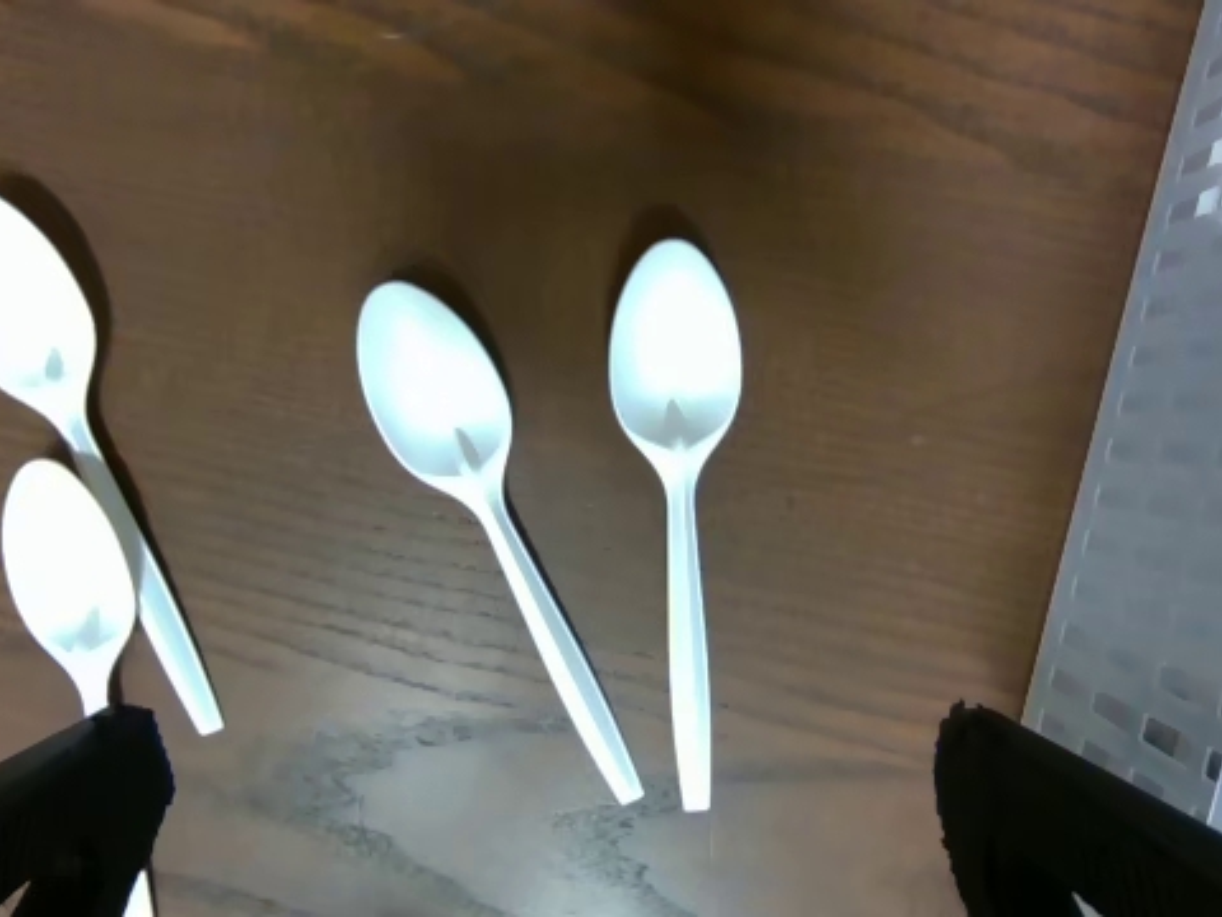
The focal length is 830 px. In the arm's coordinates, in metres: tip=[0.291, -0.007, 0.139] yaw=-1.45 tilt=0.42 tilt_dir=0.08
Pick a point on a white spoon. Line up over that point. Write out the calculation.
White spoon: at (67, 574)
Where the gripper would land: (528, 556)
Gap right in the image ≈ -0.133 m
Gap up in the image ≈ -0.006 m
Image right, in the arm's axes = (cos(yaw), sin(yaw)) = (cos(-1.45), sin(-1.45)) = (0.121, -0.993)
Image up, in the arm's axes = (-sin(yaw), cos(yaw)) = (0.993, 0.121)
Move = gap right × image right + gap up × image up = -0.133 × (0.121, -0.993) + (-0.006) × (0.993, 0.121) = (-0.022, 0.131) m
New position = tip + move = (0.291, -0.007) + (-0.022, 0.131) = (0.269, 0.124) m
Distance to move = √((-0.022)² + 0.131²) = 0.133 m
Already lined up (within 0.02 m)? 0.133 ≥ 0.02, so no
